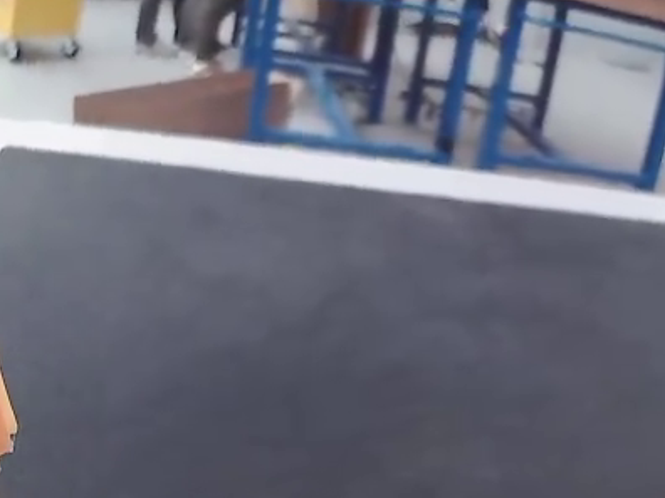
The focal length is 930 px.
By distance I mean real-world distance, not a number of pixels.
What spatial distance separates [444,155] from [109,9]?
13.023 feet

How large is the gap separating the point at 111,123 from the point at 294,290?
2.289m

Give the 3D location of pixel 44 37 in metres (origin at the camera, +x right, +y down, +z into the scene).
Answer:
(-1.596, -1.148, 4.776)

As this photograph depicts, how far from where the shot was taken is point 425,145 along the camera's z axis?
13.903ft

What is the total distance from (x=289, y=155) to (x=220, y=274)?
38.1 centimetres

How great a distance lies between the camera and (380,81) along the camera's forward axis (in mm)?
4550

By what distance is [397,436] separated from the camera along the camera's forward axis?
21.90 inches

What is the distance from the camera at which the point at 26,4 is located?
456.9 cm

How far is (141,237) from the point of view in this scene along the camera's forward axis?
0.787m

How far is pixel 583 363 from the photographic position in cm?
69.2

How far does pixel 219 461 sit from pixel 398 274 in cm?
34.2

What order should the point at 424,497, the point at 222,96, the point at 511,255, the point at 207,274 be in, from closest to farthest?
the point at 424,497
the point at 207,274
the point at 511,255
the point at 222,96

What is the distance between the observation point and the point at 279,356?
0.631m

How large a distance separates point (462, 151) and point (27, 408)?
361.8 cm

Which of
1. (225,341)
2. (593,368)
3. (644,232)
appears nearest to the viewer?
(225,341)

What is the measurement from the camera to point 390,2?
3.177 m

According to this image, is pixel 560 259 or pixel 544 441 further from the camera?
pixel 560 259

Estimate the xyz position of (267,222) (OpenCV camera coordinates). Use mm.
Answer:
(-61, -25, 879)

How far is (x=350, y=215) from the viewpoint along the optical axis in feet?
3.054

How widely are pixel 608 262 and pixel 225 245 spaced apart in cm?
39.6

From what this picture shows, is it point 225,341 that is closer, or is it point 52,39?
point 225,341

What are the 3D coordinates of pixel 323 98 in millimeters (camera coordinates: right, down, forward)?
(-43, -684, 4182)

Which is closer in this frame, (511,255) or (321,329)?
(321,329)
